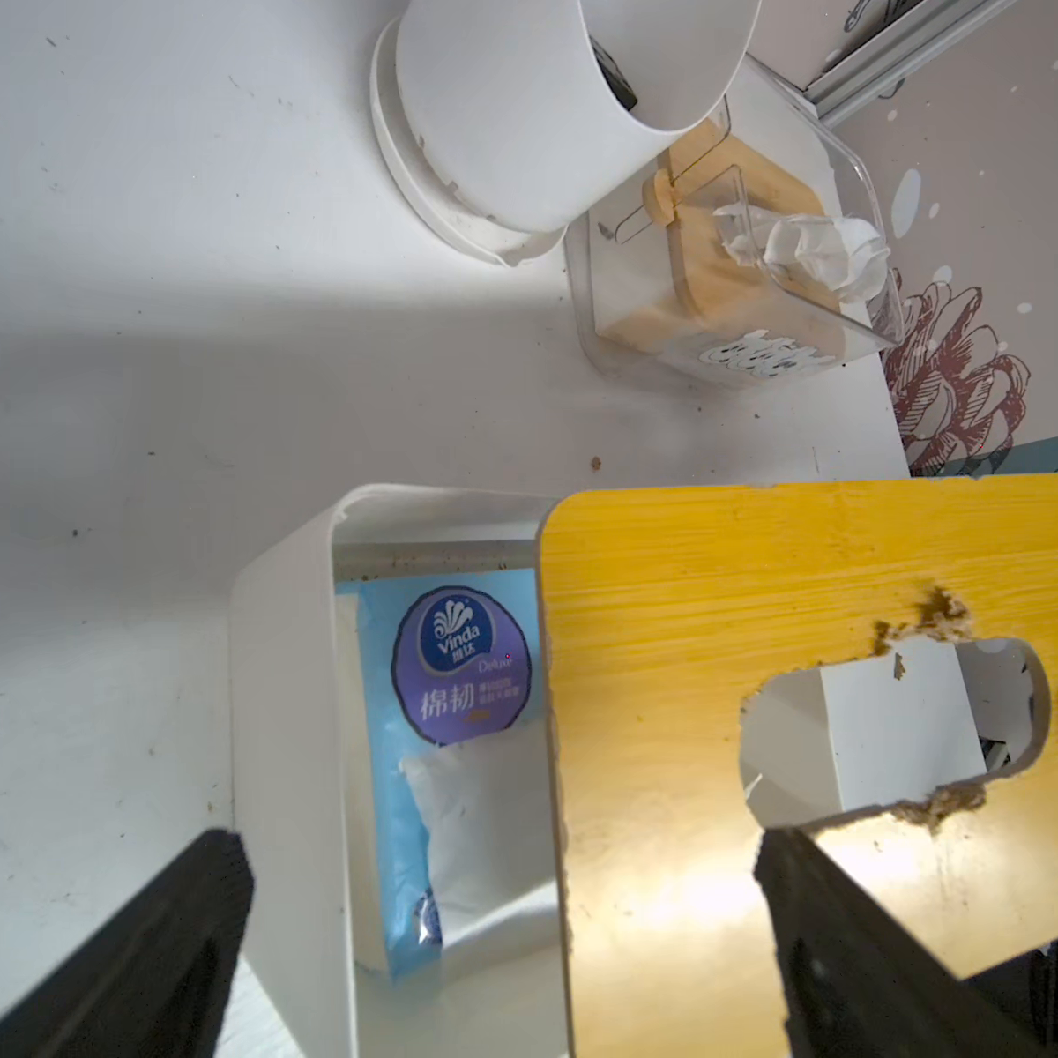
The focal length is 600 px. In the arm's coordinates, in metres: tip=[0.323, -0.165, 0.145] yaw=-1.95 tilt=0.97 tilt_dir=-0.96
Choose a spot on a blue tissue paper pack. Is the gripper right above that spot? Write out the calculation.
Blue tissue paper pack: pixel (450, 633)
Spot straight below the gripper: (255, 779)
Gap right in the image: about 0.029 m
Gap up in the image: about 0.041 m
Image right, in the arm's axes = (cos(yaw), sin(yaw)) = (cos(-1.95), sin(-1.95)) = (-0.370, -0.929)
Image up, in the arm's axes = (-sin(yaw), cos(yaw)) = (0.929, -0.370)
Move = gap right * image right + gap up * image up = 0.029 * (-0.370, -0.929) + 0.041 * (0.929, -0.370) = (0.027, -0.042) m
Goal = tip + move = (0.323, -0.165) + (0.027, -0.042) = (0.350, -0.207) m
Distance to move = sqrt(0.027^2 + (-0.042)^2) = 0.050 m
Lined up (within 0.02 m)? 0.050 >= 0.02, so no
